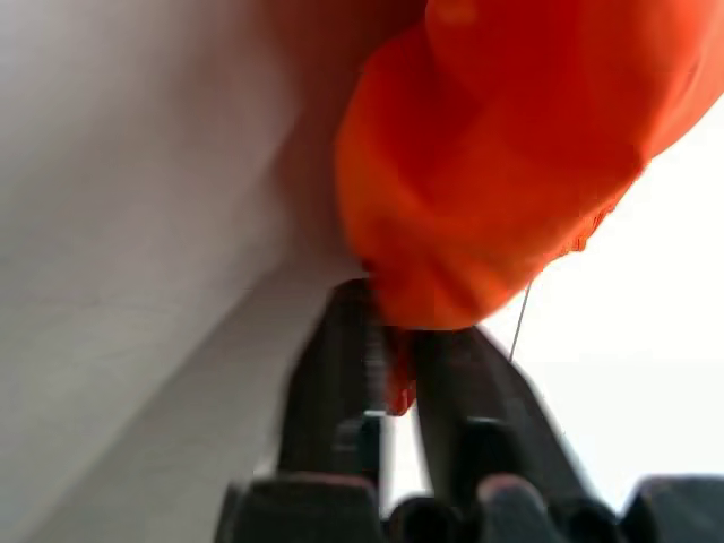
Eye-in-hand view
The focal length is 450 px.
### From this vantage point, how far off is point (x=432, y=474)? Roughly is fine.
Its depth is about 3 inches.

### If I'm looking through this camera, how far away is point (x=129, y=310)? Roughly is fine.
3 inches or so.

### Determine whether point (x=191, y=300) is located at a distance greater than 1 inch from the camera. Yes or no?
Yes

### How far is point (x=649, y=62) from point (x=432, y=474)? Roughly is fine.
About 3 inches apart.

